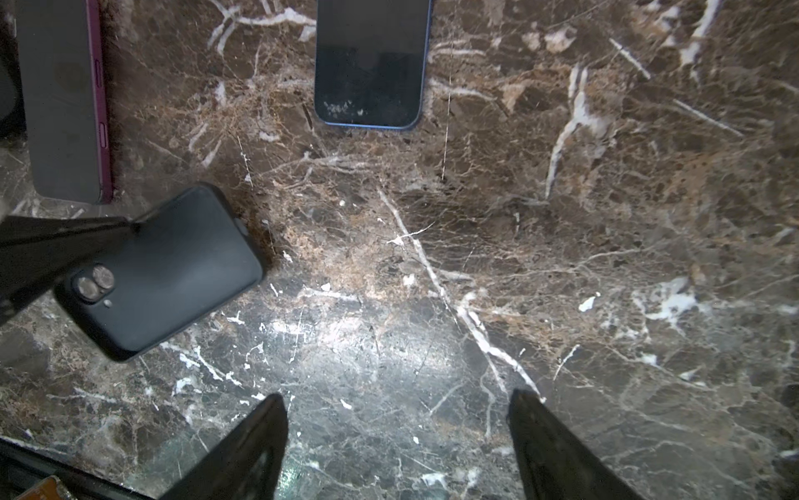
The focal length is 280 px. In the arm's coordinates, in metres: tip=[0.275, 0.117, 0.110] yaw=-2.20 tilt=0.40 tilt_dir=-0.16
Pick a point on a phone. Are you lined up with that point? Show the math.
Phone: at (373, 35)
Spot straight below the gripper: (424, 309)
Error right in the picture ≈ -0.032 m
Error up in the picture ≈ 0.162 m
Picture right, in the arm's axes = (cos(yaw), sin(yaw)) = (cos(-2.20), sin(-2.20)) = (-0.589, -0.808)
Picture up, in the arm's axes = (-sin(yaw), cos(yaw)) = (0.808, -0.589)
Move = error right × picture right + error up × picture up = -0.032 × (-0.589, -0.808) + 0.162 × (0.808, -0.589) = (0.150, -0.070) m
Goal = tip + move = (0.275, 0.117) + (0.150, -0.070) = (0.425, 0.047) m
Distance to move = √(0.150² + (-0.070)²) = 0.166 m
Lined up (within 0.02 m)? 0.166 ≥ 0.02, so no
